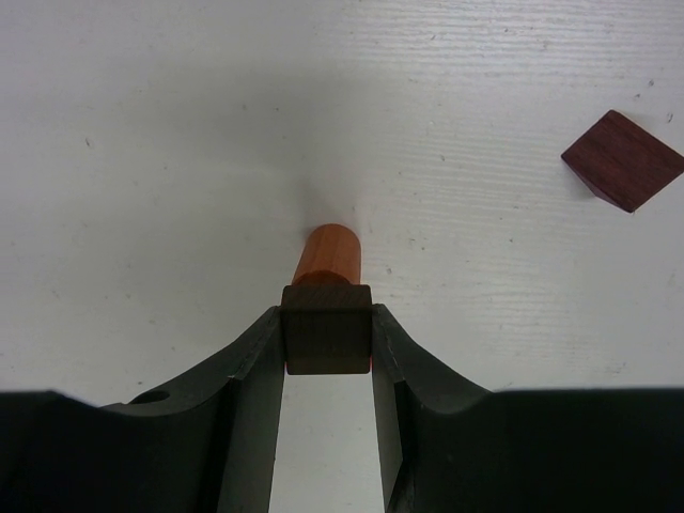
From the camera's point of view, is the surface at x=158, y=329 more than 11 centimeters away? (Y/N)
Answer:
Y
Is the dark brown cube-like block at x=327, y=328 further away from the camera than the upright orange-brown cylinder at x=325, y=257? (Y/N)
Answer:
N
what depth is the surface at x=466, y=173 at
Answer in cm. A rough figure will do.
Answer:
20
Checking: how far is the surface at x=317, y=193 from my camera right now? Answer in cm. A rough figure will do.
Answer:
21
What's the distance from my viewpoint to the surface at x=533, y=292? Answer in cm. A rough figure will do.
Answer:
23
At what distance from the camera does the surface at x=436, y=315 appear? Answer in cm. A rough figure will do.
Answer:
24
